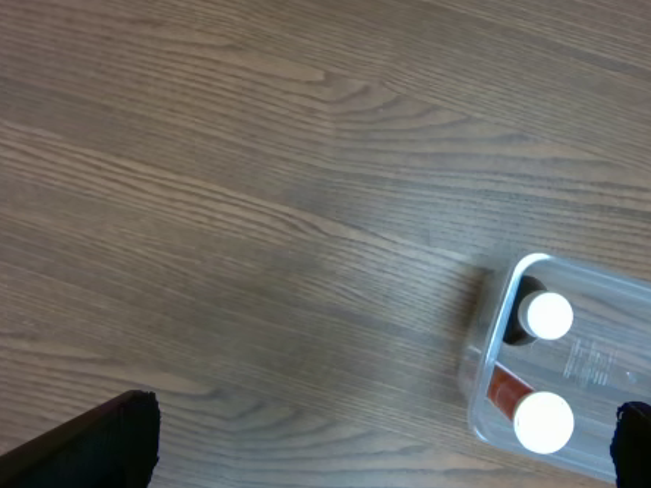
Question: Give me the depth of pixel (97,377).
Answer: 411 mm

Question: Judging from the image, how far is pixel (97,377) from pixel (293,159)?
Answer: 241 mm

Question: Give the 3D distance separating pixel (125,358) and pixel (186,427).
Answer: 76 mm

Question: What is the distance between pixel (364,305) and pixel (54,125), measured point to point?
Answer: 300 mm

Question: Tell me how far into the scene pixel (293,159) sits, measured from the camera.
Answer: 413 mm

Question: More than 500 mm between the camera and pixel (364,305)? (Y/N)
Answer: N

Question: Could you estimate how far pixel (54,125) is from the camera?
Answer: 427 mm

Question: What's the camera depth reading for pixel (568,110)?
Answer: 401 mm

